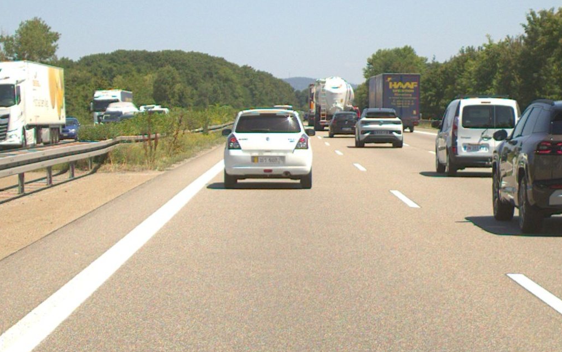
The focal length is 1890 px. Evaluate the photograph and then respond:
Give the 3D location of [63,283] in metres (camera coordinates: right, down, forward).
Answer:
(-1.88, 0.93, 16.39)

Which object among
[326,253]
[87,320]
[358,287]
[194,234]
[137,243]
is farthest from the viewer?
[194,234]

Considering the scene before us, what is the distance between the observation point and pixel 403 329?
43.8 feet

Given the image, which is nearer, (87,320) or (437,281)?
(87,320)

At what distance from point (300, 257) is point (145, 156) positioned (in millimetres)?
27541

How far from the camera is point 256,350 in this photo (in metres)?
12.0

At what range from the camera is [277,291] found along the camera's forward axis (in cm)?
1595

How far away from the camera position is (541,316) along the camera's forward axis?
46.1 feet

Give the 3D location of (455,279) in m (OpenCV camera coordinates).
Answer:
(1.58, 0.93, 17.06)

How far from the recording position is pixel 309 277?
1716 centimetres

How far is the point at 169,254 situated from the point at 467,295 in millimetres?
4788

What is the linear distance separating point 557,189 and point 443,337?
370 inches

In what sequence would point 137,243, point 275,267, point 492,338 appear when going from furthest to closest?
point 137,243
point 275,267
point 492,338

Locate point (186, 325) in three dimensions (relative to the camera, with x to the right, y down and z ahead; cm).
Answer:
(-67, 105, 1335)

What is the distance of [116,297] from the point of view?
50.1ft

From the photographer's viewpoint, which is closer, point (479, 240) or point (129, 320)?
point (129, 320)

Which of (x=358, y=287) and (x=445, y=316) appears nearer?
(x=445, y=316)

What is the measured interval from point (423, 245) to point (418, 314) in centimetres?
707

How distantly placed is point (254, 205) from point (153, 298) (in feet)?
46.5

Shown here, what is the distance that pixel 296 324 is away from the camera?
13.5m

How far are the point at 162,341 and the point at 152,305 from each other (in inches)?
90.9

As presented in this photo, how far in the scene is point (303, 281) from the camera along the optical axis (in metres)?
16.7

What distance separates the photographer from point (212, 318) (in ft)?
45.6
